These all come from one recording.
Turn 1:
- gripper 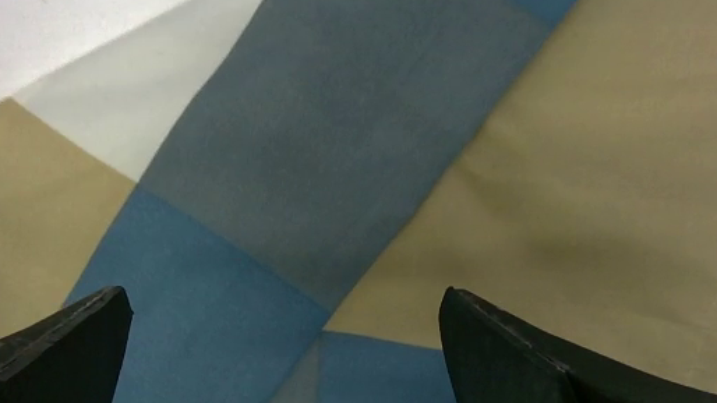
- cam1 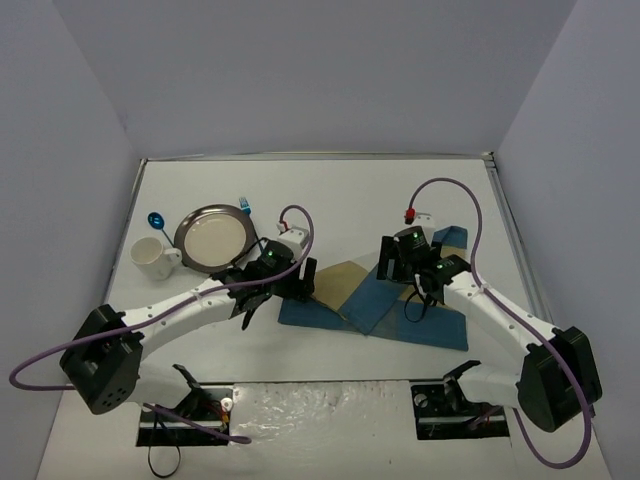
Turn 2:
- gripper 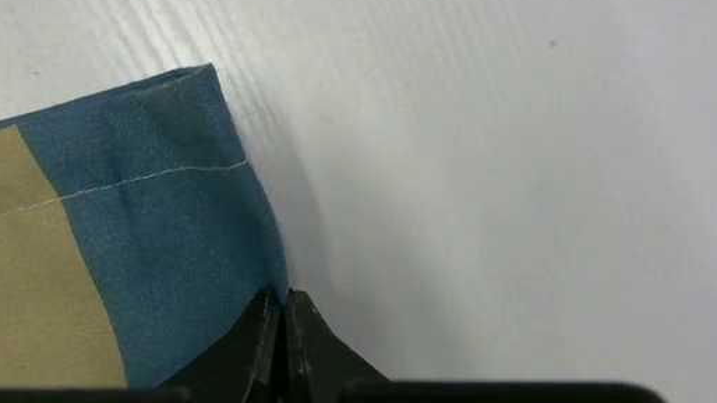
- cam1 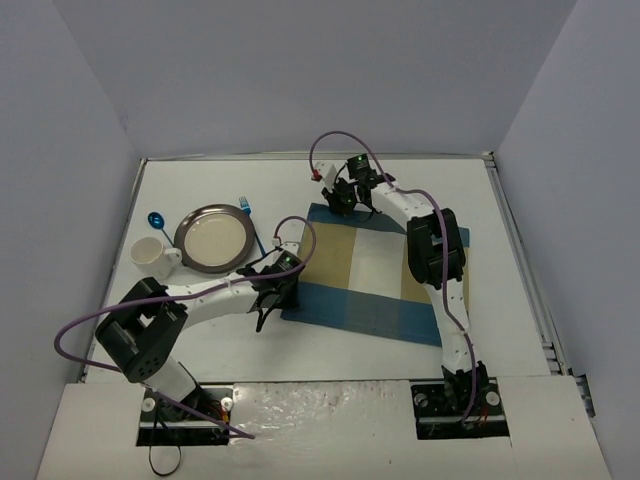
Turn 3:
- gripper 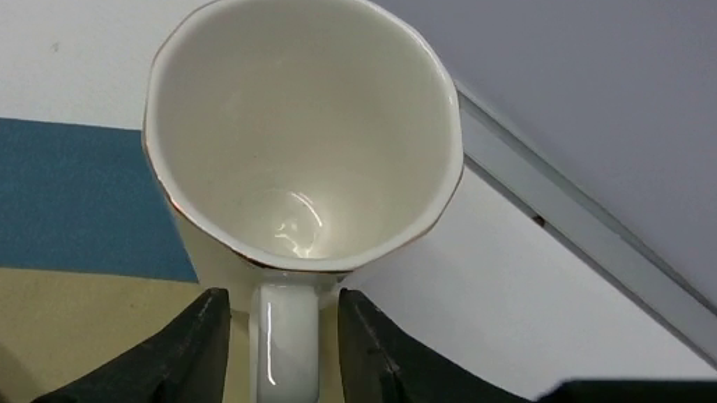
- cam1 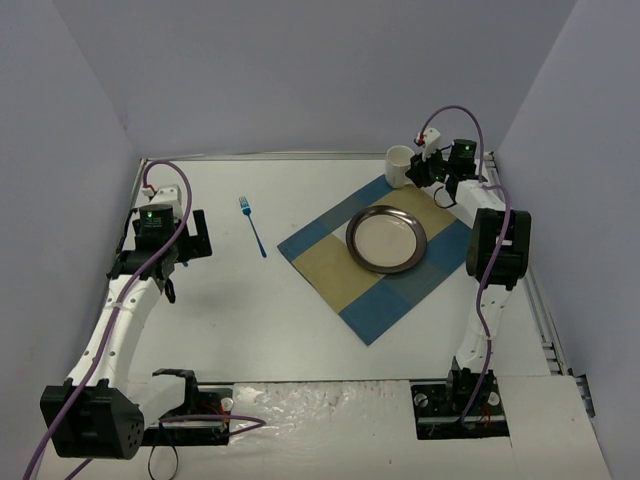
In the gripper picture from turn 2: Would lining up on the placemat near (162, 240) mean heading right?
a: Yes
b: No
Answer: b
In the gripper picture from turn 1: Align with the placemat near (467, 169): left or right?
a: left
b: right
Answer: b
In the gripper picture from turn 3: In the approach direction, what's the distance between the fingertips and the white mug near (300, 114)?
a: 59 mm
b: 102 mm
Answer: a
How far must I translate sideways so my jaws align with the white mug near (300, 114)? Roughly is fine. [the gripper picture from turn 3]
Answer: Right by 6 mm
